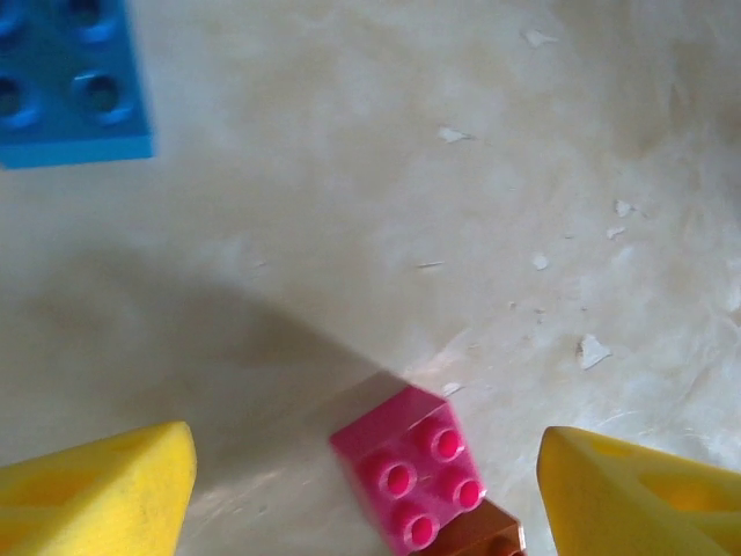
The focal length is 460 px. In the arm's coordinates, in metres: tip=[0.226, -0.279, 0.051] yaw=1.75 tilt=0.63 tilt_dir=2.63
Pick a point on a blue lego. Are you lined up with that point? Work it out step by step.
Blue lego: at (70, 81)
Going straight down, the gripper lands at: (309, 406)
Error right in the picture ≈ -0.056 m
Error up in the picture ≈ 0.072 m
Picture right, in the arm's axes = (cos(yaw), sin(yaw)) = (cos(1.75), sin(1.75)) = (-0.178, 0.984)
Picture up, in the arm's axes = (-sin(yaw), cos(yaw)) = (-0.984, -0.178)
Move = error right × picture right + error up × picture up = -0.056 × (-0.178, 0.984) + 0.072 × (-0.984, -0.178) = (-0.061, -0.068) m
New position = tip + move = (0.226, -0.279) + (-0.061, -0.068) = (0.165, -0.347) m
Distance to move = √((-0.061)² + (-0.068)²) = 0.091 m
Lined up (within 0.02 m)? 0.091 ≥ 0.02, so no
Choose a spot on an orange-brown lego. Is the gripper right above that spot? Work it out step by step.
Orange-brown lego: at (486, 539)
Going straight down, the gripper lands at: (309, 406)
Error right in the picture ≈ 0.047 m
Error up in the picture ≈ -0.038 m
Picture right, in the arm's axes = (cos(yaw), sin(yaw)) = (cos(1.75), sin(1.75)) = (-0.178, 0.984)
Picture up, in the arm's axes = (-sin(yaw), cos(yaw)) = (-0.984, -0.178)
Move = error right × picture right + error up × picture up = 0.047 × (-0.178, 0.984) + (-0.038) × (-0.984, -0.178) = (0.029, 0.053) m
New position = tip + move = (0.226, -0.279) + (0.029, 0.053) = (0.255, -0.226) m
Distance to move = √(0.029² + 0.053²) = 0.060 m
Lined up (within 0.02 m)? 0.060 ≥ 0.02, so no
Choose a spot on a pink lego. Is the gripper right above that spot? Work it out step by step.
Pink lego: at (411, 480)
Going straight down, the gripper lands at: (309, 406)
Error right in the picture ≈ 0.019 m
Error up in the picture ≈ -0.015 m
Picture right, in the arm's axes = (cos(yaw), sin(yaw)) = (cos(1.75), sin(1.75)) = (-0.178, 0.984)
Picture up, in the arm's axes = (-sin(yaw), cos(yaw)) = (-0.984, -0.178)
Move = error right × picture right + error up × picture up = 0.019 × (-0.178, 0.984) + (-0.015) × (-0.984, -0.178) = (0.011, 0.021) m
New position = tip + move = (0.226, -0.279) + (0.011, 0.021) = (0.237, -0.258) m
Distance to move = √(0.011² + 0.021²) = 0.024 m
Lined up (within 0.02 m)? 0.024 ≥ 0.02, so no
